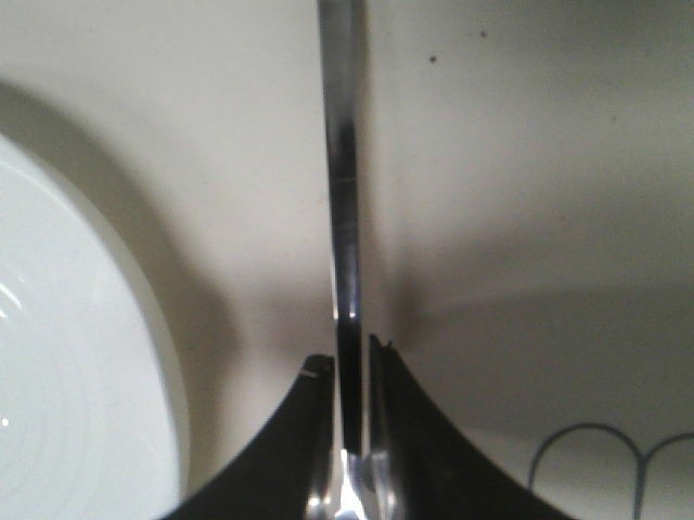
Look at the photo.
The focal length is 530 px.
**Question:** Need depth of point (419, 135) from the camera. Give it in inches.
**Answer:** 5.0 inches

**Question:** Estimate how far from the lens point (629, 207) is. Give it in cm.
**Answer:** 11.7 centimetres

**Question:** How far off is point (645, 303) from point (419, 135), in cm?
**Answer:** 6.3 centimetres

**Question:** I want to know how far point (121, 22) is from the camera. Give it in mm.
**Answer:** 138 millimetres

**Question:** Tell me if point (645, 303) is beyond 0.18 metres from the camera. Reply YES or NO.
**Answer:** NO

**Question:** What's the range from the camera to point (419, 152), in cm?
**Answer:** 12.6 centimetres

